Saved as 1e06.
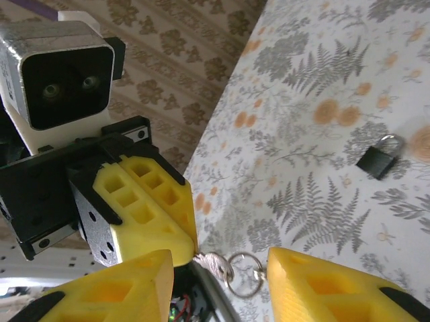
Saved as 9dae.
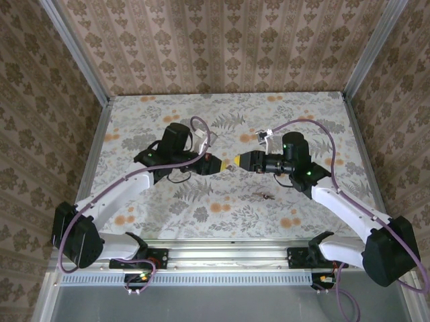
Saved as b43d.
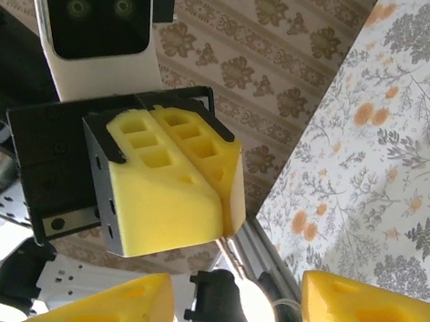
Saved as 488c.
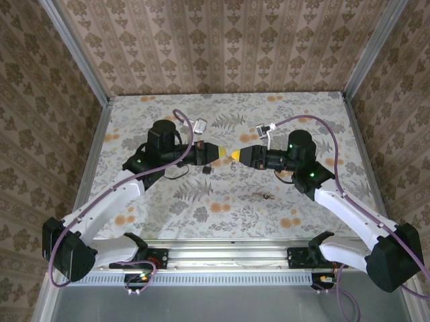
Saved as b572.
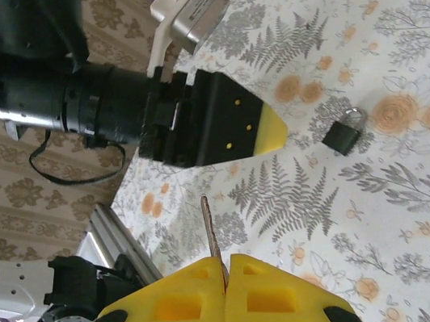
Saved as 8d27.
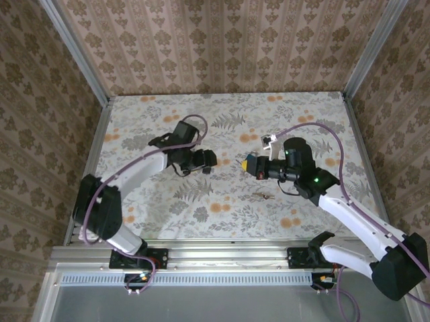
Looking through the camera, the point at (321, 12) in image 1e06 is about 18 inches away.
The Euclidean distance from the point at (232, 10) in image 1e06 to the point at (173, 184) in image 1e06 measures 28 inches.
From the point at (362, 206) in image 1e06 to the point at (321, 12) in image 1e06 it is 14 inches.
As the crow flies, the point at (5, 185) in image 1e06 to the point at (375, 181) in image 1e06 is 13 inches.
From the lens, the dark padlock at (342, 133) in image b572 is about 13 inches away.
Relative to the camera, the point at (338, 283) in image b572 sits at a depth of 11 inches.
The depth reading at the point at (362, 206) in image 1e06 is 11 inches.
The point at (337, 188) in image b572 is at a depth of 12 inches.
